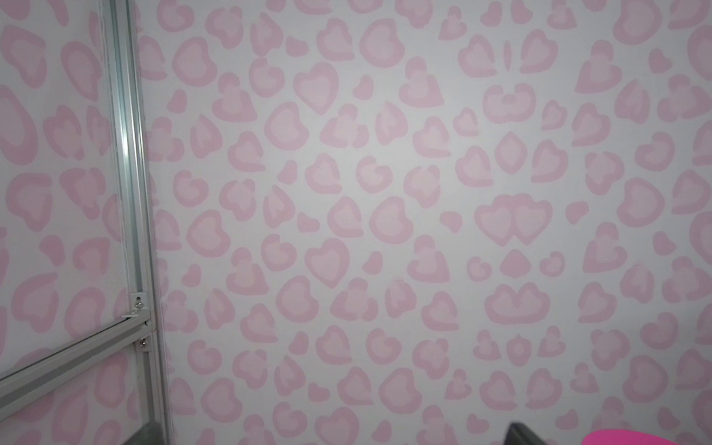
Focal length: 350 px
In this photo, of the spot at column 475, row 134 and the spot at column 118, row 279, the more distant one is the spot at column 475, row 134.
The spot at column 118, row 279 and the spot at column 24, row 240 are 15.5 cm apart.
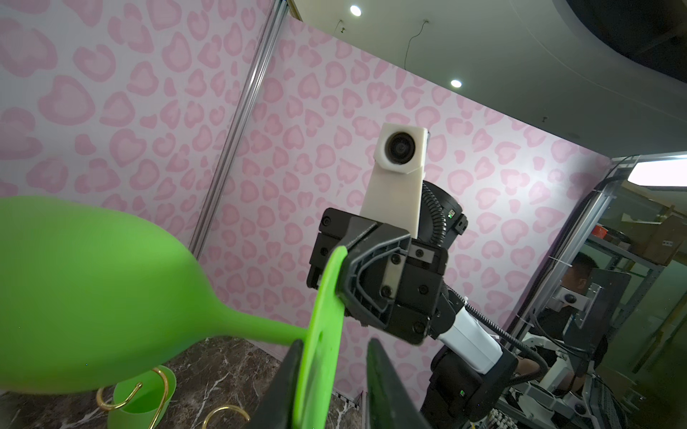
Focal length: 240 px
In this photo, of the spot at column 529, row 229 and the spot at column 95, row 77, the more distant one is the spot at column 529, row 229.
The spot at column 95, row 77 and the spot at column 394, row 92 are 67.9 cm apart.
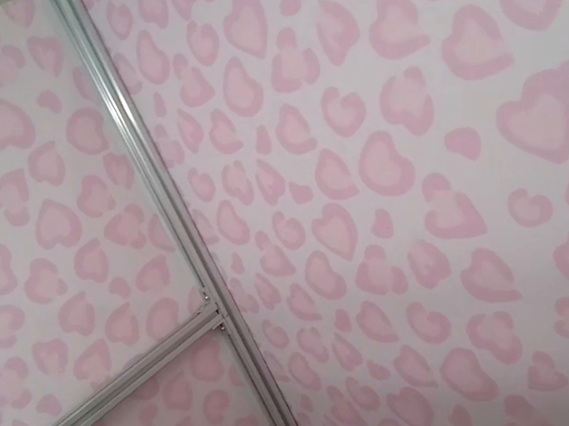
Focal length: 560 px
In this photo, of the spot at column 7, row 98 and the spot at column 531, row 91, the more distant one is the spot at column 7, row 98.
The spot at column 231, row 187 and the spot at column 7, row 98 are 35.8 cm apart.
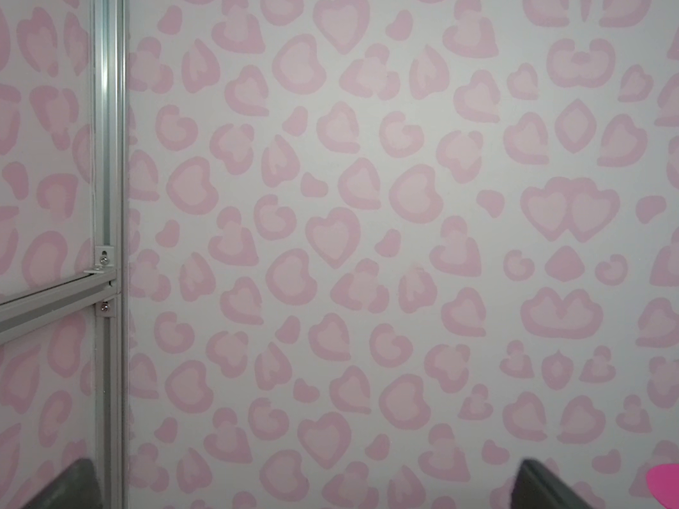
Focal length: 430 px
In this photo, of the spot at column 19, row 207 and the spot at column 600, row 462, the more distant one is the spot at column 600, row 462.
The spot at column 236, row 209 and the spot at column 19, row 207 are 24.6 cm apart.
